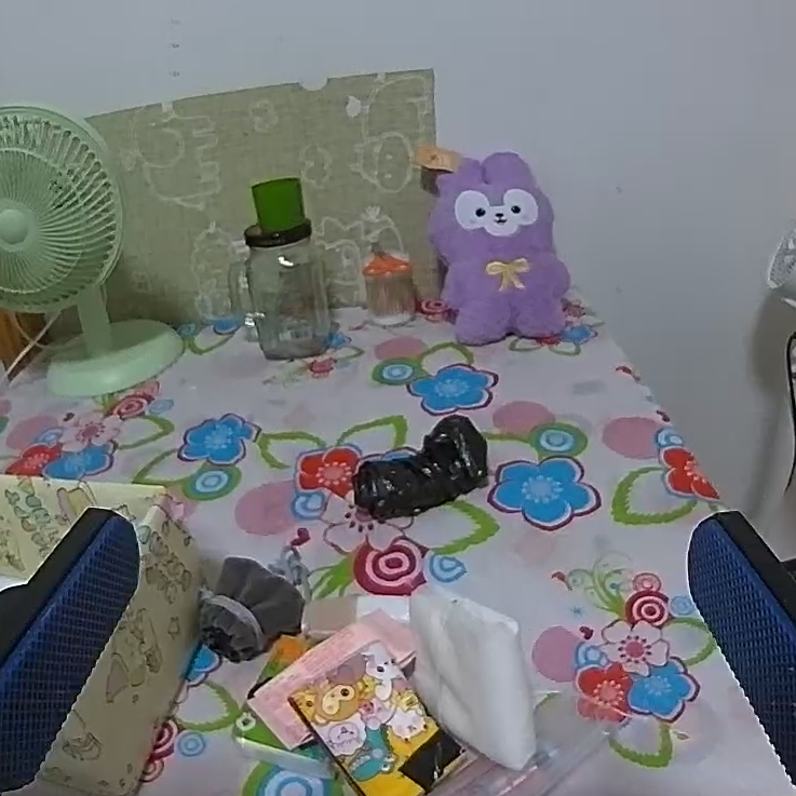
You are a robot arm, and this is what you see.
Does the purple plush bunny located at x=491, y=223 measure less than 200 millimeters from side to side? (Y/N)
Y

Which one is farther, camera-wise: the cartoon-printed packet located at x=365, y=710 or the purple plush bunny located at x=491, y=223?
The purple plush bunny, it's more distant.

